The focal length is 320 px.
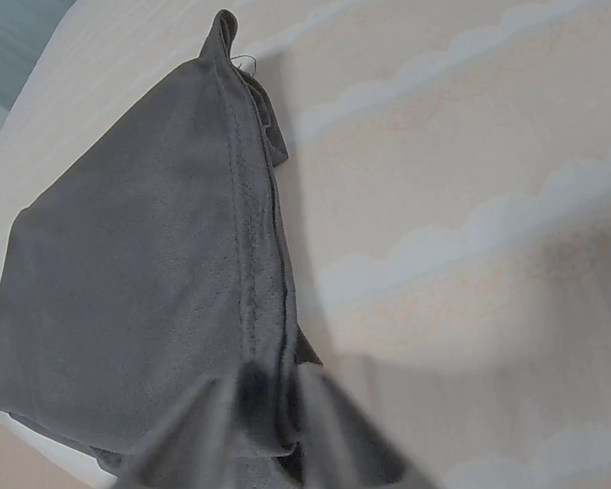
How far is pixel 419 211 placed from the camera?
0.11 metres

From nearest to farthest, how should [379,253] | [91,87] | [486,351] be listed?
[486,351], [379,253], [91,87]

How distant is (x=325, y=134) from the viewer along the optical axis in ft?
0.46

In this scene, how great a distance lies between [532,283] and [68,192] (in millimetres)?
310

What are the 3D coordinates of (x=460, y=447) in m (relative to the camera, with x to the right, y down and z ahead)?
(0.047, 0.061, 0.084)

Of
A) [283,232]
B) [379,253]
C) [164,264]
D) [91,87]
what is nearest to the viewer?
[379,253]

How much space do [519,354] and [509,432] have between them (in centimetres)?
2.3

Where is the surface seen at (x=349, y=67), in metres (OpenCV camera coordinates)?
(0.024, -0.086, 0.143)

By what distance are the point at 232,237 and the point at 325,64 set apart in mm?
101

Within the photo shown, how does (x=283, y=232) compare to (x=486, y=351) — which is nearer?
(x=486, y=351)

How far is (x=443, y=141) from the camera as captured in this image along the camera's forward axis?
11.4 centimetres

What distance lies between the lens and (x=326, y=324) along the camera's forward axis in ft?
0.38

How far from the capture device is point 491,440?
81 millimetres

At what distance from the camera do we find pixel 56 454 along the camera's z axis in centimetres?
16.9

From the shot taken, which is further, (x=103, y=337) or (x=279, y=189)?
(x=103, y=337)

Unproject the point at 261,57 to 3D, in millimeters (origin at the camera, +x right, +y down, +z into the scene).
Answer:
(-25, -115, 175)

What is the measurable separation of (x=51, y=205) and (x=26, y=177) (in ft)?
0.65

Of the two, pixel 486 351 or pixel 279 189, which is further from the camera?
pixel 279 189

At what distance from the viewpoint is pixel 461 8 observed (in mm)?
123

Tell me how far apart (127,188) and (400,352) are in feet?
0.61

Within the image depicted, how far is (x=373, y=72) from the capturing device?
0.14 m

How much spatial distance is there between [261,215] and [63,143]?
1.052ft

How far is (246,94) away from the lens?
6.13 inches
